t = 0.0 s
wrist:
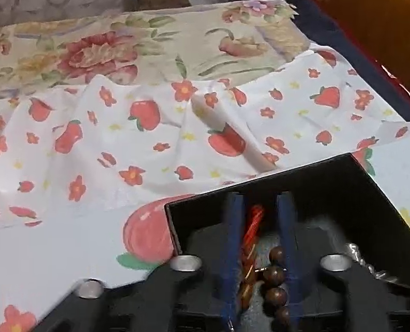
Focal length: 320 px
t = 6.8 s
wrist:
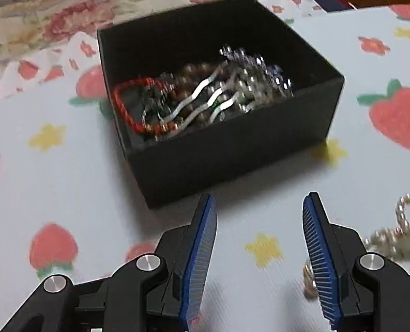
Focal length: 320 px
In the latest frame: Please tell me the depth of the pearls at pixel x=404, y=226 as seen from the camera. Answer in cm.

16.5 cm.

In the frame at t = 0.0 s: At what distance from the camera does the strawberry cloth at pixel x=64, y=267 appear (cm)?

20.8 cm.

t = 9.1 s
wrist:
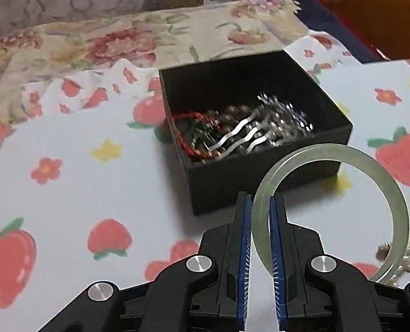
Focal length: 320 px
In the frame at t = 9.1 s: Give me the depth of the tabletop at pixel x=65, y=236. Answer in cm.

23.7 cm.

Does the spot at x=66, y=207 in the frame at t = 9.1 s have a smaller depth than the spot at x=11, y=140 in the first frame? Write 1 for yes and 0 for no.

1

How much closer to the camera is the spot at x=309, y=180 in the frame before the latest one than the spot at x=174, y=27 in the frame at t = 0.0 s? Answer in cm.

84.1 cm.

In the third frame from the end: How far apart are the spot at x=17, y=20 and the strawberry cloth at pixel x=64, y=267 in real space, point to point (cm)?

195.7 cm.

